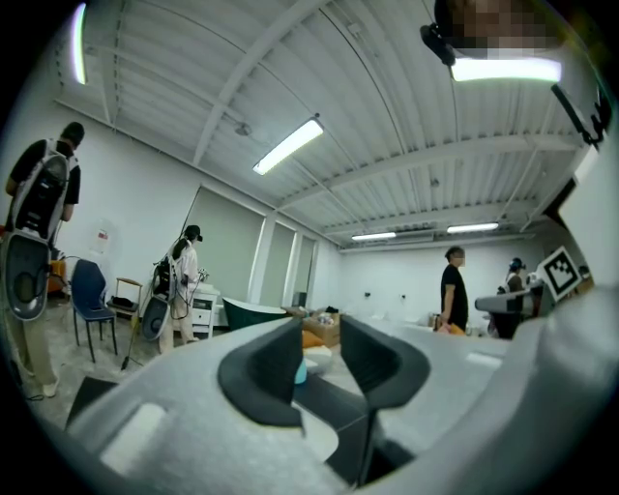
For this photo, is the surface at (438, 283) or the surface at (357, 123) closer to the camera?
The surface at (357, 123)
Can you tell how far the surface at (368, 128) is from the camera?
About 1.38m
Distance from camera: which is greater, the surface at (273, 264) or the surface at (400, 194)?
The surface at (273, 264)
